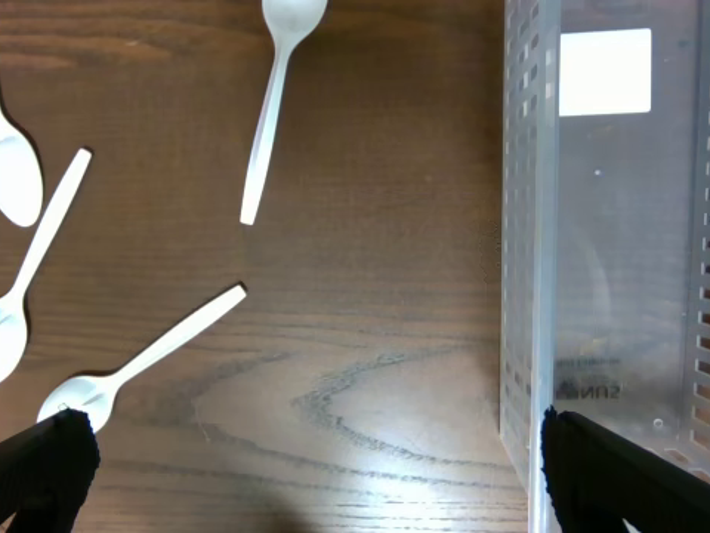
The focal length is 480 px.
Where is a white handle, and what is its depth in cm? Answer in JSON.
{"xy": [53, 213], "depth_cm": 29.8}
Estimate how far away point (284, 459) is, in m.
0.300
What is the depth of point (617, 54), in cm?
26.4
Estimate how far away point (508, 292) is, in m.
0.265
